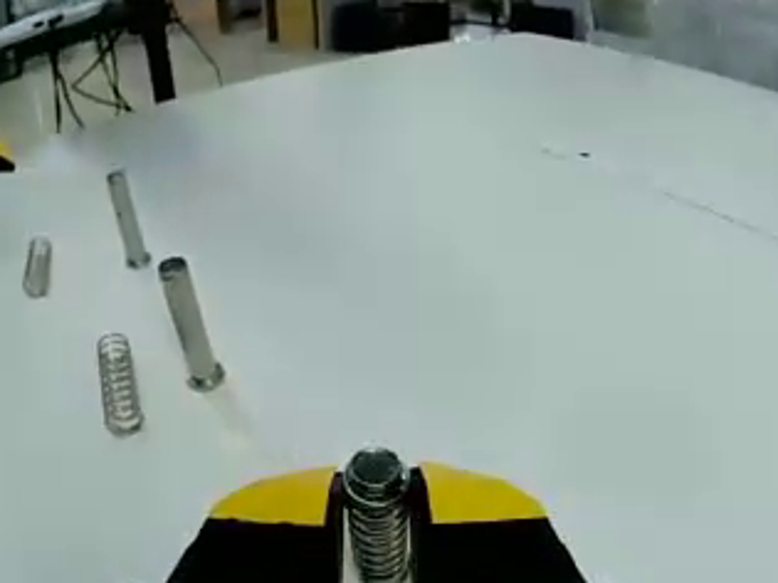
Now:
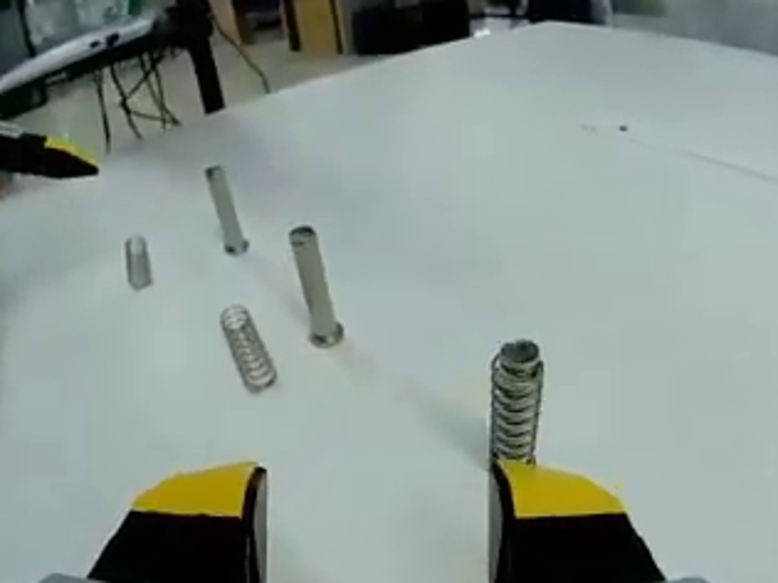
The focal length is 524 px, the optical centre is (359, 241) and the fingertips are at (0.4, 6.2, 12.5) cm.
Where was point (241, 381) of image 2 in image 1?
[105, 422]
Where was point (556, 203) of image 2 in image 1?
[498, 238]
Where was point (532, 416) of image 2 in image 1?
[396, 533]
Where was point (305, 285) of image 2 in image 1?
[177, 323]
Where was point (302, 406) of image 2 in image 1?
[165, 460]
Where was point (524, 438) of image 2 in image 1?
[391, 551]
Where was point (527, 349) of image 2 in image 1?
[385, 466]
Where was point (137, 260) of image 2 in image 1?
[37, 265]
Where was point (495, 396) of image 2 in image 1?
[351, 511]
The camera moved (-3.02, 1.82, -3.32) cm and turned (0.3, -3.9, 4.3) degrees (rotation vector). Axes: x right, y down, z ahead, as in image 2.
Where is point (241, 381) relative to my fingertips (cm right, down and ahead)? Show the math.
In image 1: (105, 422)
Lens distortion: too large to triangulate
Depth by eye ≈ 23.2 cm
Right of the camera ≈ -5.5 cm
Down from the camera ≈ 6.5 cm
Offset = (right, down, depth) - fingertips = (-5.5, 6.5, 23.2) - (0.4, 6.2, 12.5) = (-5.9, 0.3, 10.7) cm
Between the fingers? no
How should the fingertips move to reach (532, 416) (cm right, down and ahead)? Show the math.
In image 1: (396, 533)
Lens distortion: too large to triangulate
Depth by eye ≈ 14.9 cm
Right of the camera ≈ 5.3 cm
Down from the camera ≈ 5.4 cm
Offset = (right, down, depth) - fingertips = (5.3, 5.4, 14.9) - (0.4, 6.2, 12.5) = (4.9, -0.8, 2.4) cm
Between the fingers? no
